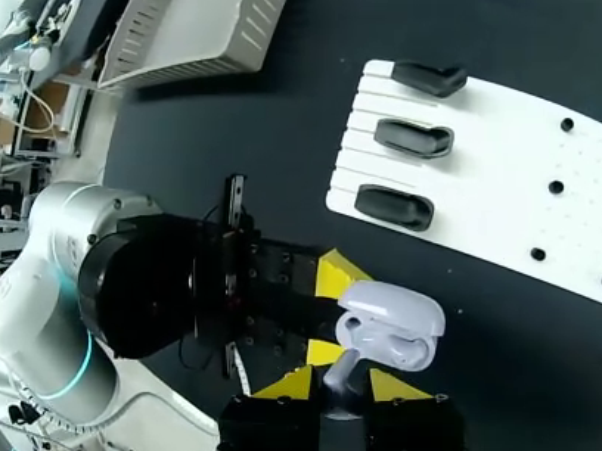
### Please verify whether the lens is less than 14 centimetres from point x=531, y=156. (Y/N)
N

